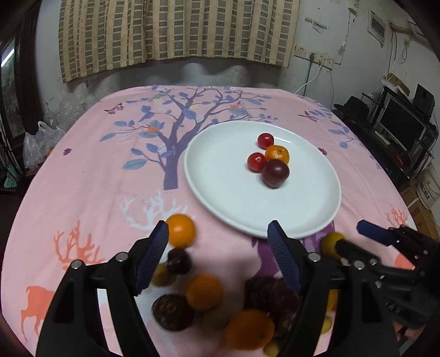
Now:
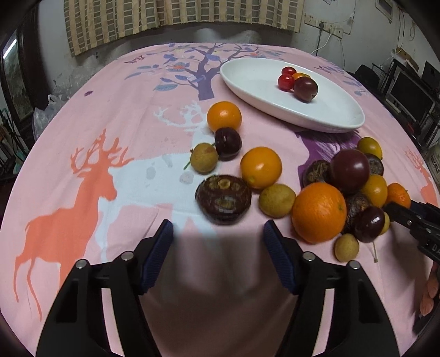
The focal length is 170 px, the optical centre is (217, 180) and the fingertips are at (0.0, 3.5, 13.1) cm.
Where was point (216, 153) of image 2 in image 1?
[168, 274]
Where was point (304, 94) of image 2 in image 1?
[273, 181]
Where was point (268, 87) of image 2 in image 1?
[237, 169]
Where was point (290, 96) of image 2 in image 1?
[259, 182]
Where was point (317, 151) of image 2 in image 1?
[271, 259]
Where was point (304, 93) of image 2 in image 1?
[273, 180]
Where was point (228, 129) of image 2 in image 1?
[179, 251]
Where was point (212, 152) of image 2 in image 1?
[164, 276]
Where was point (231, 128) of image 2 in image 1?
[182, 249]
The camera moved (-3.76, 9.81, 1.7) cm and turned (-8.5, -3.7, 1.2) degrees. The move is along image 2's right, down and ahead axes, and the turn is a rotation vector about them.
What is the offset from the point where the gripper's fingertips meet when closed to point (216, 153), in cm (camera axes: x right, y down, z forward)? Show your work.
Same point in image 1: (168, 274)
Lens distortion: too large to triangulate
Depth ≈ 14.7 cm
Right of the camera = (x - centre x) · depth / focal length = (216 - 217) · 14.7 / 170 = -0.1 cm
Down from the camera = (y - centre y) · depth / focal length = (153 - 180) · 14.7 / 170 = -2.3 cm
Offset = (right, down, depth) - fingertips = (-0.1, -2.3, 14.7) - (0.0, 3.5, 13.1) = (-0.1, -5.8, 1.6) cm
Would the fingertips close on that exact spot? no
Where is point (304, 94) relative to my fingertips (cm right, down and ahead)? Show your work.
Same point in image 1: (273, 181)
Lens distortion: too large to triangulate
Depth ≈ 21.5 cm
Right of the camera ≈ 13.6 cm
Down from the camera ≈ -13.6 cm
Offset = (right, down, depth) - fingertips = (13.6, -13.6, 21.5) - (0.0, 3.5, 13.1) = (13.6, -17.1, 8.4) cm
Would the fingertips close on that exact spot? no
